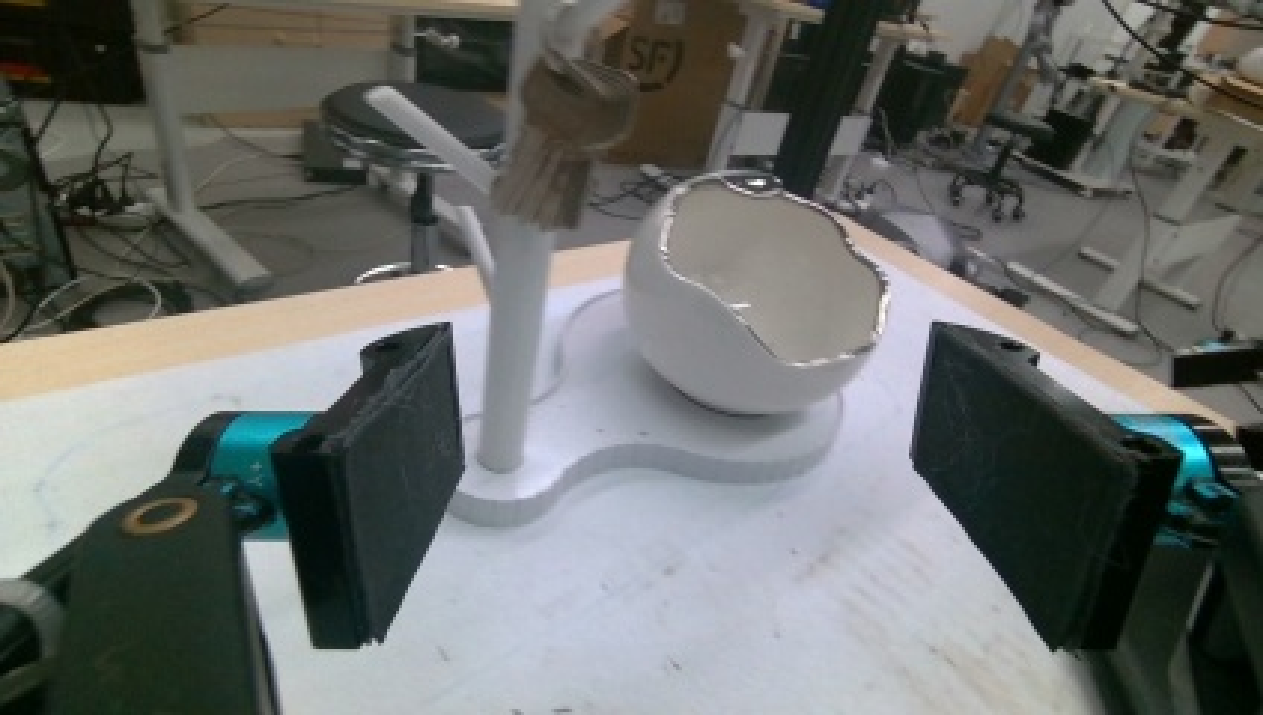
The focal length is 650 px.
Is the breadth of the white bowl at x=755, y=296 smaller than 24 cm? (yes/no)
Yes.

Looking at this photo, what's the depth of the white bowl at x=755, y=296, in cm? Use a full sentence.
From the viewpoint of this photo, the white bowl at x=755, y=296 is 38.5 cm away.

